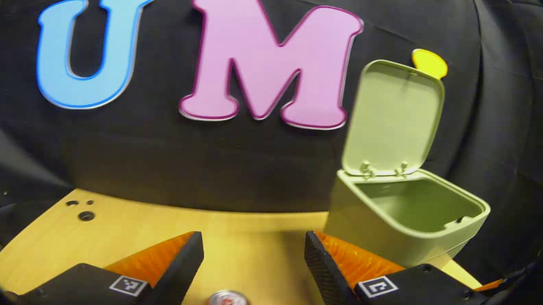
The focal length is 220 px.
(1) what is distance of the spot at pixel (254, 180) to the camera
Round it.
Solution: 54 cm.
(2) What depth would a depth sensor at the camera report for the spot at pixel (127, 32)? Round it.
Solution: 32 cm.
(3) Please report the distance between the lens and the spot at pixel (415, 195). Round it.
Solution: 36 cm.
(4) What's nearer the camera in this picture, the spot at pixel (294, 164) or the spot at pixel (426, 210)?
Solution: The spot at pixel (426, 210).
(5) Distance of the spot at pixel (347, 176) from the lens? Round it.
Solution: 31 cm.
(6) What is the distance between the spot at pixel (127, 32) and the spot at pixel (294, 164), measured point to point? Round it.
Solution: 51 cm.
